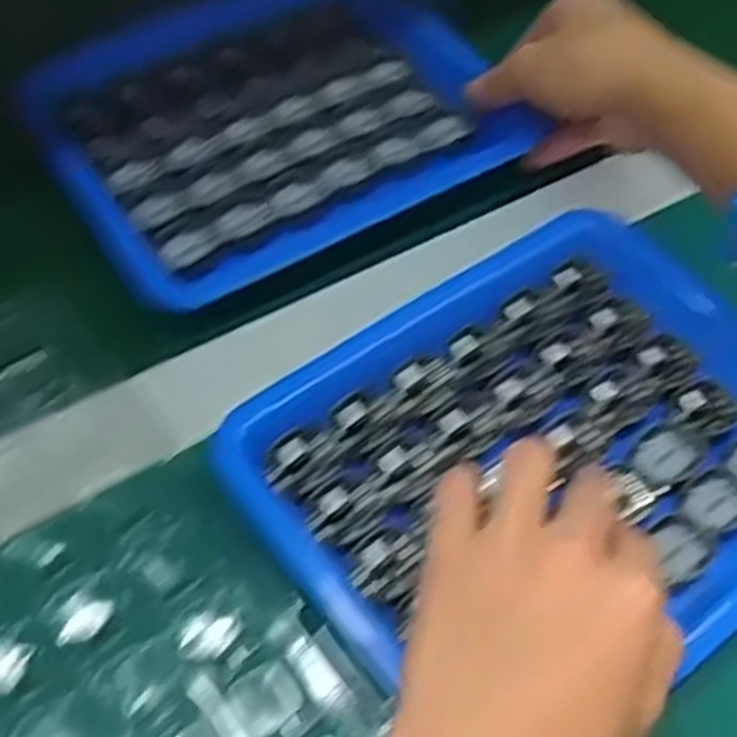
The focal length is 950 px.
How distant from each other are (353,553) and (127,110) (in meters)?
0.272

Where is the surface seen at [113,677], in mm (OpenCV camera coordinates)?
(-88, 106, 323)

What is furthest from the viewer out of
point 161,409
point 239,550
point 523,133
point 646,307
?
point 523,133

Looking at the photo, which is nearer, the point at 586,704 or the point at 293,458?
the point at 586,704

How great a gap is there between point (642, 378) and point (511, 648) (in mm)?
167

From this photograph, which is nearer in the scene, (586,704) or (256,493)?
(586,704)

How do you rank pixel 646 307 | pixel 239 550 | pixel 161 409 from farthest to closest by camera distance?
pixel 646 307 > pixel 161 409 > pixel 239 550

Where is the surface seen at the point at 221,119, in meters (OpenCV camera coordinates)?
(-0.075, -0.127, 0.491)

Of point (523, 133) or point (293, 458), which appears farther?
point (523, 133)

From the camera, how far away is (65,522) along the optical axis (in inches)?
13.74

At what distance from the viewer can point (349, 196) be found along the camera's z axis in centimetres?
46.5

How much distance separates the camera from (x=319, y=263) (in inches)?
17.55

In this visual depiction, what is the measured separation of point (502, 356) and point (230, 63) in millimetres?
224

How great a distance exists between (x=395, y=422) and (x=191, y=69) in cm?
24.1

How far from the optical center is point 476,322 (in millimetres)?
409

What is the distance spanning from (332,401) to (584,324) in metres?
0.118

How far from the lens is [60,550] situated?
1.130 ft

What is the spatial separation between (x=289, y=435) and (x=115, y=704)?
0.115 metres

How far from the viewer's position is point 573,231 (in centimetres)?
43.7

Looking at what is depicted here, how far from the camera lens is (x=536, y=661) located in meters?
0.271

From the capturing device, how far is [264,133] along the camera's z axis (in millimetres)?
486

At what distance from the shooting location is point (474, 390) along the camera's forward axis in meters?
0.388

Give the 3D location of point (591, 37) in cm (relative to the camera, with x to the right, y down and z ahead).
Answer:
(9.6, -14.3, 41.6)
